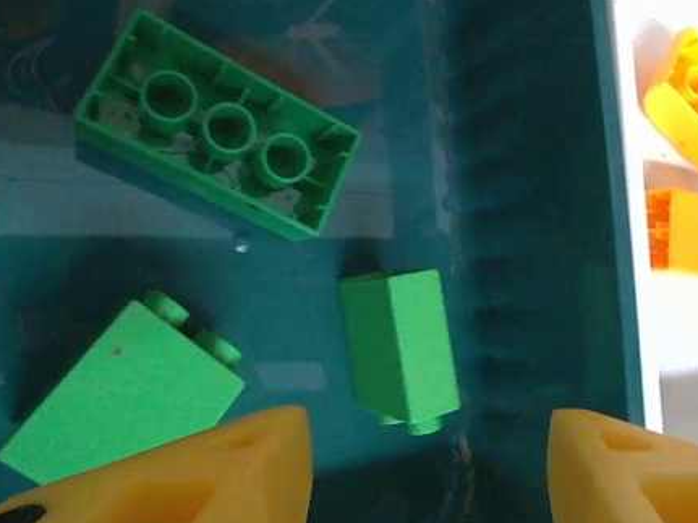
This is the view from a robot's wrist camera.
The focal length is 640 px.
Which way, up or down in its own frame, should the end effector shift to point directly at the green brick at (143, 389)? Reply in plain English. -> The gripper should go down.
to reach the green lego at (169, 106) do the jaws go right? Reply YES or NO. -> NO
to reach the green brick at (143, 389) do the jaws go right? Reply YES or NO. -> NO
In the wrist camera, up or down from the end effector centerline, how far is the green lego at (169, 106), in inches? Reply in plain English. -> Offset is 0.9 inches up.
